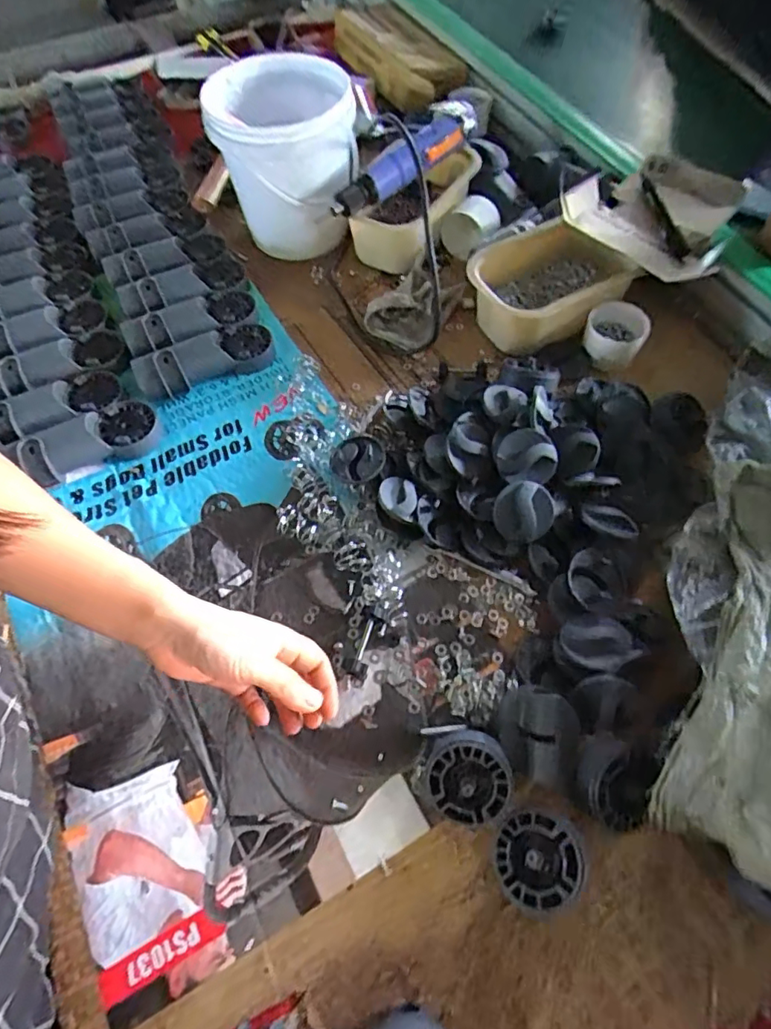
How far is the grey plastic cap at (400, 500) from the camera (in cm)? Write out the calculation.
Edges: (397, 476), (397, 521)
Physical size ≈ 4.4 cm
Size in the image = 521 − 476 = 45 px
Focal length ≈ 550 px
Distance from the camera = focal length × physical size ÷ size in the image = 550 × 4.4 ÷ 45 = 53.8 cm
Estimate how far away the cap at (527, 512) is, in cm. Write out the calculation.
Edges: (523, 480), (523, 545)
Physical size ≈ 6.1 cm
Size in the image = 545 − 480 = 65 px
Distance from the camera = focal length × physical size ÷ size in the image = 550 × 6.1 ÷ 65 = 51.6 cm
